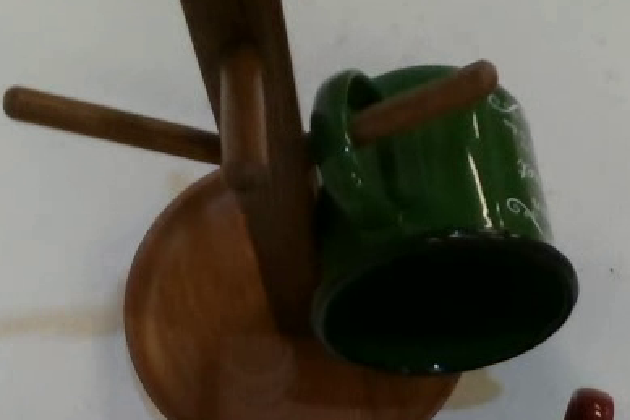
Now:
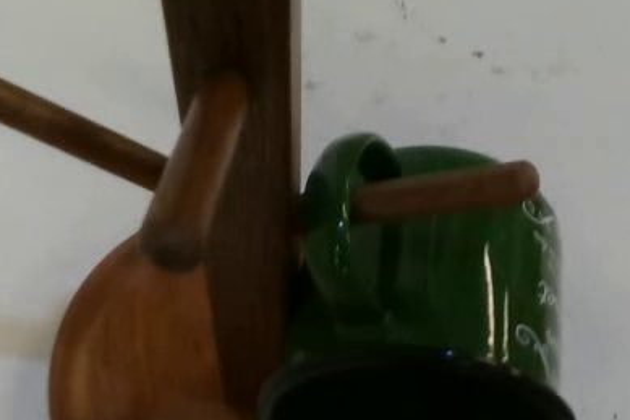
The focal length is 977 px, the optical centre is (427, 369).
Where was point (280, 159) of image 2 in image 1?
[288, 108]
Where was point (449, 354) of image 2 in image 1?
[455, 235]
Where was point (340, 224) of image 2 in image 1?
[346, 149]
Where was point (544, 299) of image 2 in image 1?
[525, 173]
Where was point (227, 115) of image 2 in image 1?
[250, 78]
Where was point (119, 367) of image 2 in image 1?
[181, 324]
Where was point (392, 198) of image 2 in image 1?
[382, 117]
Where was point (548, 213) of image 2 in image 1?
[511, 102]
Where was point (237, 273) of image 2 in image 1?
[270, 211]
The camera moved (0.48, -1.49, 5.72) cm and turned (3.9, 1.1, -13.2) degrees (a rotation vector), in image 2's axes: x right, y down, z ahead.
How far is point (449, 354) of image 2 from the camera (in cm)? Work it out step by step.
In image 1: (455, 235)
Lens distortion: small
With the camera's turn undone = (455, 235) rotated by (-3.9, -1.1, 13.2) degrees = (458, 309)
Shift in y = 309 - 354 = -45 px
Pixels from centre = 309 - 369 = -60 px
Depth = (focal length · move down - pixels from centre · move ahead) / shift = (977 · (-1.49) - (-60) · 5.72) / (-45) = (-1455.73 - (-343.2)) / (-45) = -1112.53 / (-45) = 24.7 cm
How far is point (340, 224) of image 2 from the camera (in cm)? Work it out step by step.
In image 1: (346, 149)
Lens distortion: small
With the camera's turn undone = (346, 149) rotated by (-3.9, -1.1, 13.2) degrees = (373, 203)
Shift in x = 373 - 340 = 33 px
Pixels from centre = 373 - 427 = -54 px
Depth = (focal length · move right - pixels from centre · move ahead) / shift = (977 · 0.48 - (-54) · 5.72) / 33 = (468.96 - (-308.88)) / 33 = 777.84 / 33 = 23.6 cm
